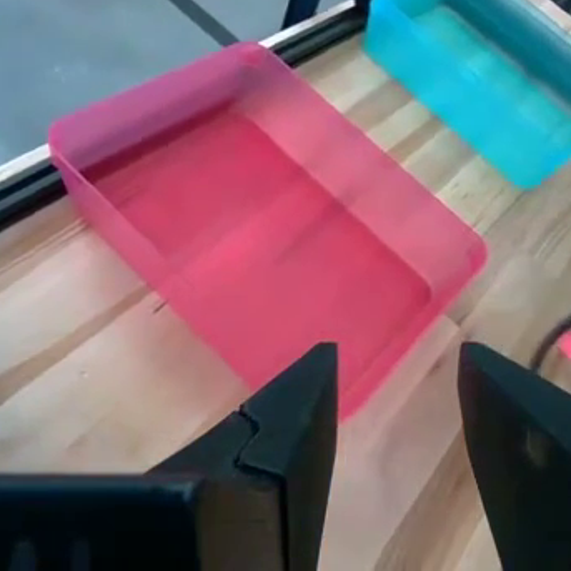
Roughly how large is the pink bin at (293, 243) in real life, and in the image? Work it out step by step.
Real size ≈ 27.3 cm
Edge pixels: (121, 95), (407, 349)
Size in the image = √((407 - 121)² + (349 - 95)²) = 383 px
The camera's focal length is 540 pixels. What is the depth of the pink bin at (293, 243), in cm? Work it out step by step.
Distance = focal length · real size / size in the image = 540 · 27.3 / 383 = 38.5 cm
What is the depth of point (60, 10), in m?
1.631
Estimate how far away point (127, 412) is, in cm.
32.3
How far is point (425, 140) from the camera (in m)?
0.530
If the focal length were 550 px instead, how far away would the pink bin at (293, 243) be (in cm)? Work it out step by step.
Distance = focal length · real size / size in the image = 550 · 27.3 / 383 = 39.2 cm
